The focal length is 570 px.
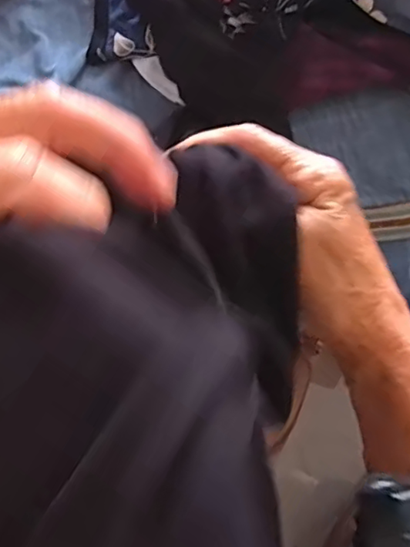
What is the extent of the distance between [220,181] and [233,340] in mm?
117

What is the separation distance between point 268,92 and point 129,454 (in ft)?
1.16

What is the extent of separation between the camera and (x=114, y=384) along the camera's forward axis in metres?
0.13

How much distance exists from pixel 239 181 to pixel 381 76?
247mm

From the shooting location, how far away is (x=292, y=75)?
16.79 inches

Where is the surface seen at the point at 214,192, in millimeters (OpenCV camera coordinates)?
(4, -36, 250)

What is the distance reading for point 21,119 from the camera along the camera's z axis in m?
0.16

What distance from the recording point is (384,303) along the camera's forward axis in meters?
0.28

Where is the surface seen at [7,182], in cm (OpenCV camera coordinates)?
(-5.0, -2.3, 14.0)

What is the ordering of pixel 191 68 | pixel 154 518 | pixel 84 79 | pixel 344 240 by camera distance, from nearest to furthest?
pixel 154 518 < pixel 344 240 < pixel 191 68 < pixel 84 79

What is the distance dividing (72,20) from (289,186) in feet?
1.12

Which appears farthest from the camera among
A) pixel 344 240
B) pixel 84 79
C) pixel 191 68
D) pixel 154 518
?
pixel 84 79

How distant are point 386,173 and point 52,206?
358mm

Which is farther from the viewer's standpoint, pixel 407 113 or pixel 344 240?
pixel 407 113

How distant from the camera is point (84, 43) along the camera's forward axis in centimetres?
48.8

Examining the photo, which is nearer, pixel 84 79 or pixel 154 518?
pixel 154 518

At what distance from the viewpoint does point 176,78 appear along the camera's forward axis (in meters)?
0.42

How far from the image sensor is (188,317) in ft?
0.48

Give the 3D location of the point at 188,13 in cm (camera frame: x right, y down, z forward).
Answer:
(-1.1, -19.2, 39.4)

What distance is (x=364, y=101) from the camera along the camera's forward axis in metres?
0.45

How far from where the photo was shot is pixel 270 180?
10.38 inches

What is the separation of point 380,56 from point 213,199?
260 mm
